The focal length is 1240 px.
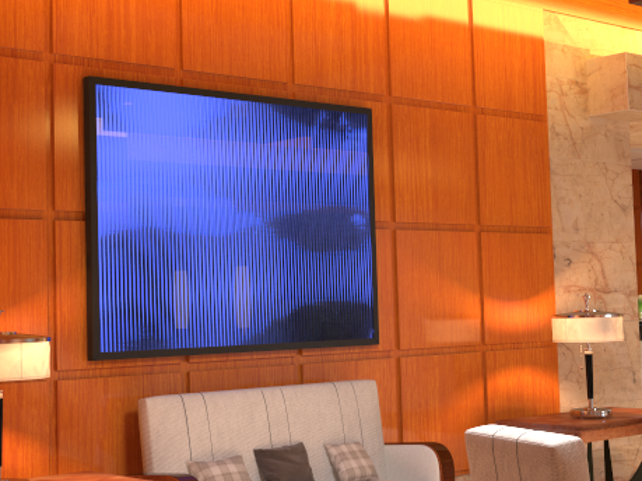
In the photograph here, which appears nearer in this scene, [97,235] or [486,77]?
[97,235]

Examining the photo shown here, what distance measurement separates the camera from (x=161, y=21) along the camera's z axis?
6.71 m

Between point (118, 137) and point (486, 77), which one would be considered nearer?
point (118, 137)

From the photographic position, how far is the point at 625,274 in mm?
9450

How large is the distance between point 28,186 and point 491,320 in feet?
11.5

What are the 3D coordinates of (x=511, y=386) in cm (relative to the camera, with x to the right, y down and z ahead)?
(129, 99, 842)

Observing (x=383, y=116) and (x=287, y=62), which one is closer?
(x=287, y=62)

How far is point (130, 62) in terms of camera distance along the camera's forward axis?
657 centimetres

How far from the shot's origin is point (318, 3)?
7472 millimetres

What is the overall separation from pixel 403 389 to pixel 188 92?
2363mm

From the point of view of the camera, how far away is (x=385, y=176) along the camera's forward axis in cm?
776

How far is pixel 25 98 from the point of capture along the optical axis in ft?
20.2

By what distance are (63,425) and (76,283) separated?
2.34ft

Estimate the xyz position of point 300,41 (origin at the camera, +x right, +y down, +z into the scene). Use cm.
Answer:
(-12, -119, 736)

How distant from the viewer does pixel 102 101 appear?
20.9ft

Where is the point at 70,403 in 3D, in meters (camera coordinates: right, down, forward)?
(-1.25, 0.81, 6.21)

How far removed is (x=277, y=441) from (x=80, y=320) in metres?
1.26

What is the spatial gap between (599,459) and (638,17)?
3451 mm

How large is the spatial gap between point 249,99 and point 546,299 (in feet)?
9.51

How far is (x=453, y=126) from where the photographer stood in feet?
26.9

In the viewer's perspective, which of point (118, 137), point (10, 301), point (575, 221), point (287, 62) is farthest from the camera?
point (575, 221)

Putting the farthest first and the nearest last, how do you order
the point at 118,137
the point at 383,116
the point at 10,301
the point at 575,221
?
the point at 575,221 > the point at 383,116 > the point at 118,137 > the point at 10,301

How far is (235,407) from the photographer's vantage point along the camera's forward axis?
6551mm
